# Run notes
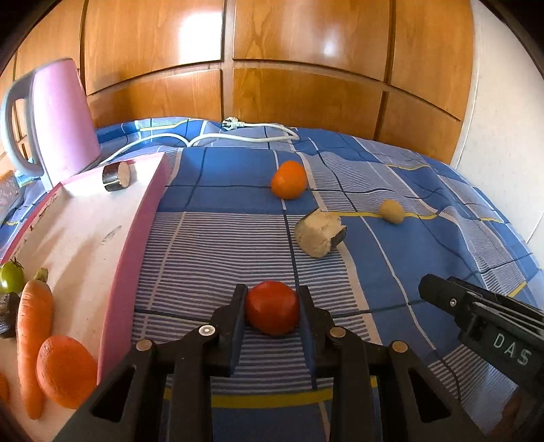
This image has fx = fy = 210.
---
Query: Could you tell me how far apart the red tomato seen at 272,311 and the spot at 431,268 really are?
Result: Close to 15.0cm.
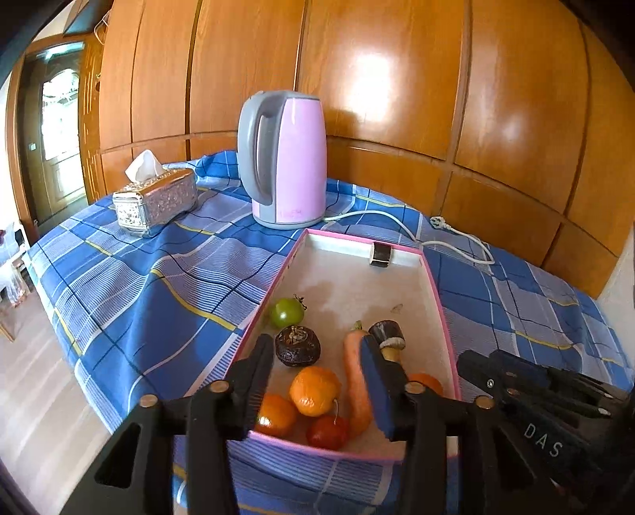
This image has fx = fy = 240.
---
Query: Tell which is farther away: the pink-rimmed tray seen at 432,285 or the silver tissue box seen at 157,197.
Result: Farther: the silver tissue box
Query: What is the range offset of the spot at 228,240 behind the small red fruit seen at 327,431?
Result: Approximately 23.3cm.
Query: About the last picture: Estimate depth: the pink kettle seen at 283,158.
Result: The depth is 34.9cm.
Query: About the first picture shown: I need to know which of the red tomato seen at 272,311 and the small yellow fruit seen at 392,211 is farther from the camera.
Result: That would be the small yellow fruit.
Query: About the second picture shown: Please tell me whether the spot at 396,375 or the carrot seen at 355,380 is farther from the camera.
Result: It's the carrot seen at 355,380.
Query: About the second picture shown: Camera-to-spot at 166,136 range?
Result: Around 62.8cm.
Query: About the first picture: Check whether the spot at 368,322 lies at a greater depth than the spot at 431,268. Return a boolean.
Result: False
